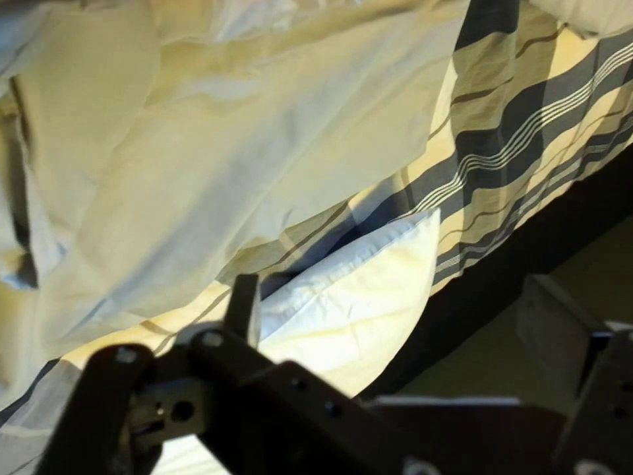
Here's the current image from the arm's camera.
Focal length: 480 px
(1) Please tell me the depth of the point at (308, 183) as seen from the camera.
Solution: About 17.2 in
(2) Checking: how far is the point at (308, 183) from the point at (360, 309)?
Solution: About 6.7 in
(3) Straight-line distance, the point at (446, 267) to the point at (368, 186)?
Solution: About 17.4 in
